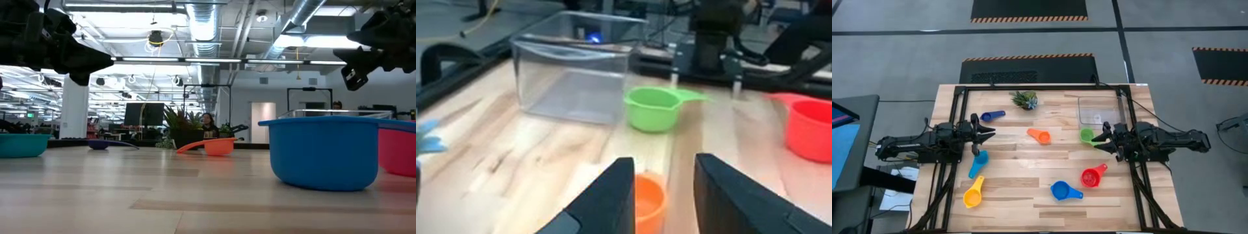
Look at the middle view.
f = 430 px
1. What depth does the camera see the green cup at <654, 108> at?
0.536 metres
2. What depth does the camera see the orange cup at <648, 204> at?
0.391 metres
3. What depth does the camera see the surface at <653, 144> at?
0.531 metres
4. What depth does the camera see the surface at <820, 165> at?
0.512 metres
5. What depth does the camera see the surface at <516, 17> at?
4.198 metres
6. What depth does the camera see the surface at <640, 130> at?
0.562 metres
